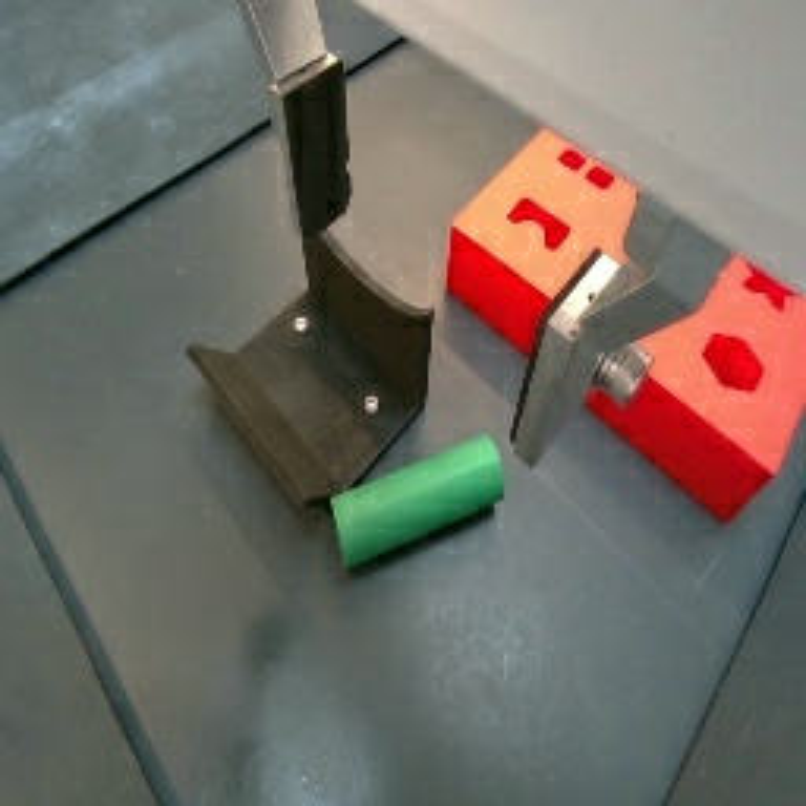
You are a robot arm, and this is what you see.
Question: If the robot must leave behind whichever item appears nearer the top of the photo, which of the green cylinder at 420,502 or the fixture at 325,366 does it take?
Answer: the green cylinder

Question: Which is nearer to bumping into the top border of the picture: the fixture at 325,366 or the green cylinder at 420,502?
Answer: the fixture

